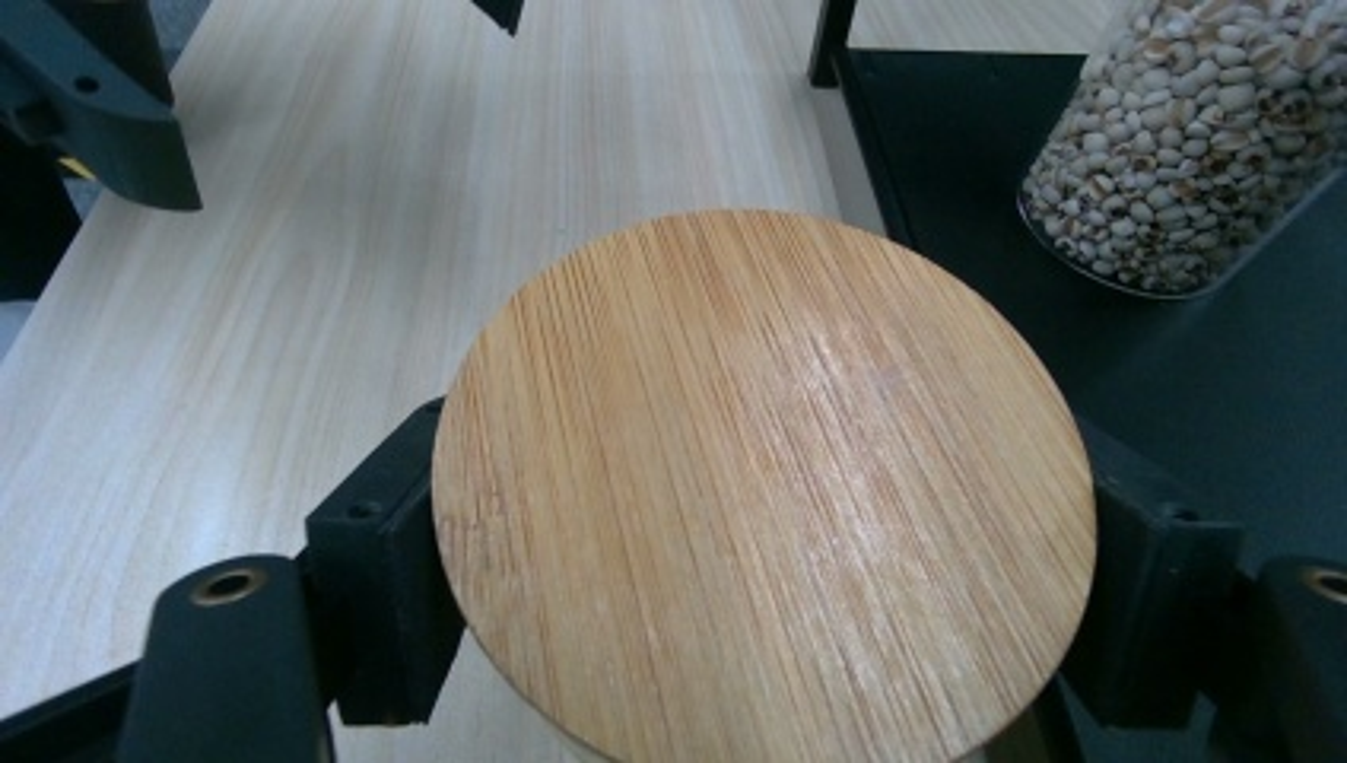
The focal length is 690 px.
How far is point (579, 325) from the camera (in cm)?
8.6
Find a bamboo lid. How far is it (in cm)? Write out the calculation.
Pixel: (764, 478)
Opposite edges: (433, 486), (1091, 486)
Span in pixels = 1091 − 433 = 658 px
True span ≈ 7.2 cm
Distance = focal length × true span / span in pixels = 690 × 7.2 / 658 = 7.6 cm
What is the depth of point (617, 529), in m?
0.071
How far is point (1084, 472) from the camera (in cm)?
7.7
